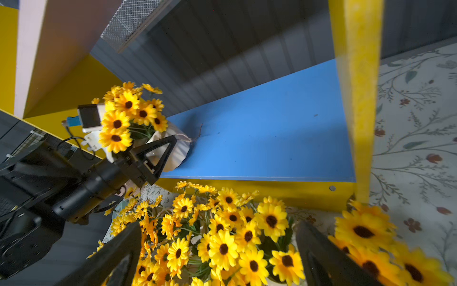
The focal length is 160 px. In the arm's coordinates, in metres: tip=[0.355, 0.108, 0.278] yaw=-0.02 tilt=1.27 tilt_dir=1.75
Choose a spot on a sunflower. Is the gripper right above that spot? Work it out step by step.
Sunflower: pixel (222, 252)
Spot straight below the gripper: (289, 265)
Error right in the image ≈ -0.069 m
Error up in the image ≈ 0.013 m
Image right, in the arm's axes = (cos(yaw), sin(yaw)) = (cos(-0.02), sin(-0.02)) = (1.000, -0.020)
Image up, in the arm's axes = (-sin(yaw), cos(yaw)) = (0.020, 1.000)
Move = error right · image right + error up · image up = -0.069 · (1.000, -0.020) + 0.013 · (0.020, 1.000) = (-0.069, 0.014) m
New position = tip + move = (0.355, 0.108) + (-0.069, 0.014) = (0.286, 0.122) m
Length of the move = √((-0.069)² + 0.014²) = 0.070 m
Lined up (within 0.02 m)? 0.070 ≥ 0.02, so no
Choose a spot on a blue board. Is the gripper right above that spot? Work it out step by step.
Blue board: pixel (275, 129)
Spot straight below the gripper: (289, 265)
Error right in the image ≈ 0.031 m (measured parallel to the ground, though from here the point appears left of the landing spot)
Error up in the image ≈ 0.168 m
Image right, in the arm's axes = (cos(yaw), sin(yaw)) = (cos(-0.02), sin(-0.02)) = (1.000, -0.020)
Image up, in the arm's axes = (-sin(yaw), cos(yaw)) = (0.020, 1.000)
Move = error right · image right + error up · image up = 0.031 · (1.000, -0.020) + 0.168 · (0.020, 1.000) = (0.034, 0.167) m
New position = tip + move = (0.355, 0.108) + (0.034, 0.167) = (0.389, 0.275) m
Length of the move = √(0.034² + 0.167²) = 0.170 m
Lined up (within 0.02 m)? 0.170 ≥ 0.02, so no
